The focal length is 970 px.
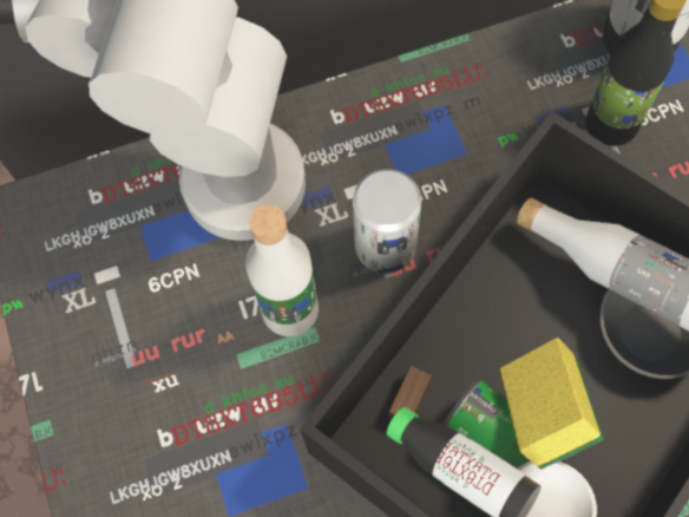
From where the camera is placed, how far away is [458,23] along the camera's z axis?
1414mm

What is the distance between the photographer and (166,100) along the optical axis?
0.81 meters

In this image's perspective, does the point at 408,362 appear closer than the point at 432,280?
No

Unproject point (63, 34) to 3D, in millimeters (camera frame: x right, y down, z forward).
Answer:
(-257, -204, 884)

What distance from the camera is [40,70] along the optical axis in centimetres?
118.2

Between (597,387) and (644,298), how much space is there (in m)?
0.11

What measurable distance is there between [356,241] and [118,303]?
10.37 inches

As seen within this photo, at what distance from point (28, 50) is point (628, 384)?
2.537 feet

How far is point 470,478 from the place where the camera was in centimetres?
82.2

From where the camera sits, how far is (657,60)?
938mm

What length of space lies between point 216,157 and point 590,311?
0.42 metres

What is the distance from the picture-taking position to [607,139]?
1073mm

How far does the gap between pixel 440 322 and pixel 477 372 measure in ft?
0.21

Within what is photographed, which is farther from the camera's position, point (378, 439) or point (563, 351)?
point (378, 439)

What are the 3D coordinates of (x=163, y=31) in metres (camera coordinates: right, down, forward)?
(-0.148, -0.186, 0.792)

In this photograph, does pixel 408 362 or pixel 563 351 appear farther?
pixel 408 362

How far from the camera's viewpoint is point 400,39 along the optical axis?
1.40 m

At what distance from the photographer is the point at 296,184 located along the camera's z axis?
1038mm

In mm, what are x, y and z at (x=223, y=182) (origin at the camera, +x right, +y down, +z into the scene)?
(-123, -77, 984)

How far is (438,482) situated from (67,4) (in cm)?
56.5

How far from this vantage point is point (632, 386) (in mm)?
980
